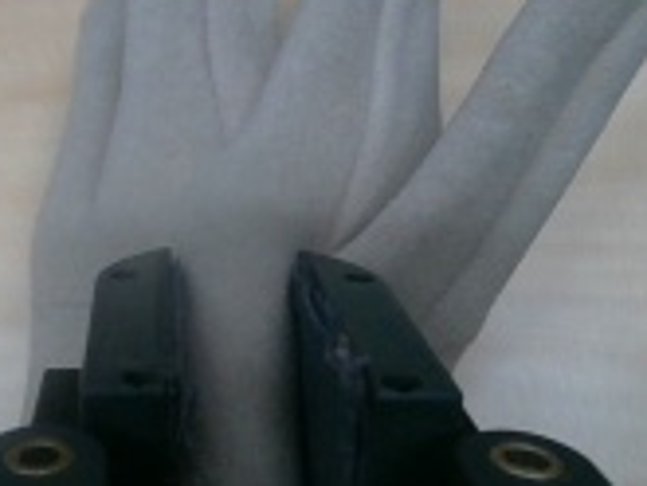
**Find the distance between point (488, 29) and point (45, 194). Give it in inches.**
4.5 inches

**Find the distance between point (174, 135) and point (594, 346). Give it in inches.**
3.9 inches

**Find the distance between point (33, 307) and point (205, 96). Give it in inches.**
2.8 inches

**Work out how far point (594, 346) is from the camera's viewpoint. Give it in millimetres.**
Estimated at 173 millimetres.

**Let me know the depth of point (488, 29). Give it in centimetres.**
Around 21.9 centimetres.

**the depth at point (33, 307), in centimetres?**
Point (33, 307) sits about 16.1 centimetres away.

